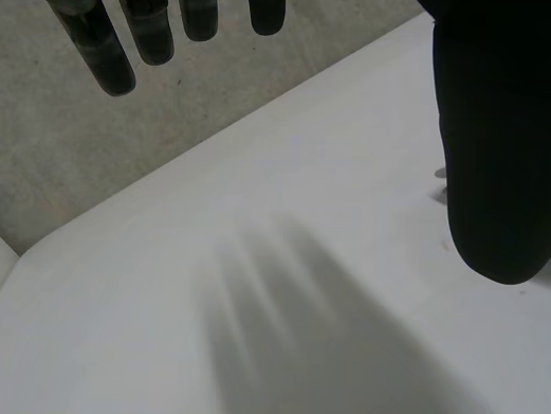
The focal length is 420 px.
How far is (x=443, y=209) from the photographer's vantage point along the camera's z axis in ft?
0.81

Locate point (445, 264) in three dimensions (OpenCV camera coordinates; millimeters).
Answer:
(87, 29, 212)

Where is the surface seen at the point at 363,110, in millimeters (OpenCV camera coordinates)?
(95, -105, 445)

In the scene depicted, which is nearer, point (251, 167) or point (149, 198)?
point (251, 167)

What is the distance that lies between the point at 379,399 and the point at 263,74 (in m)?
0.59

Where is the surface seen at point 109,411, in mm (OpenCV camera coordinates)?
(-97, 120, 248)

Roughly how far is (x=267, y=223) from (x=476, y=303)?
0.608 ft

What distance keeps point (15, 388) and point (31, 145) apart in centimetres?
40.9

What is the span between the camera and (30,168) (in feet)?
2.07

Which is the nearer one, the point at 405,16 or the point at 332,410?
the point at 332,410

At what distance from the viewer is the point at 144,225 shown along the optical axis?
0.48 m

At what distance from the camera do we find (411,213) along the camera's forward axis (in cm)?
25.9

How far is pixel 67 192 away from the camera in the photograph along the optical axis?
25.86 inches

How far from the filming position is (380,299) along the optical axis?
215 millimetres

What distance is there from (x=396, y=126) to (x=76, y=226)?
0.49 metres

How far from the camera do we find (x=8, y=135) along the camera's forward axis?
1.993 feet

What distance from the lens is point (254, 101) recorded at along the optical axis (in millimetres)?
690

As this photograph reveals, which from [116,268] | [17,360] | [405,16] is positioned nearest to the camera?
[17,360]

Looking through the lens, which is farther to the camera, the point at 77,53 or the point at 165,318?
the point at 77,53

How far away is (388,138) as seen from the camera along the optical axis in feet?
1.18

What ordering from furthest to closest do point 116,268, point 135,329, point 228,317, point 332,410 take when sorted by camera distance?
point 116,268, point 135,329, point 228,317, point 332,410

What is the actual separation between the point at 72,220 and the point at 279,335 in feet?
1.80

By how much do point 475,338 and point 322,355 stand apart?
71mm
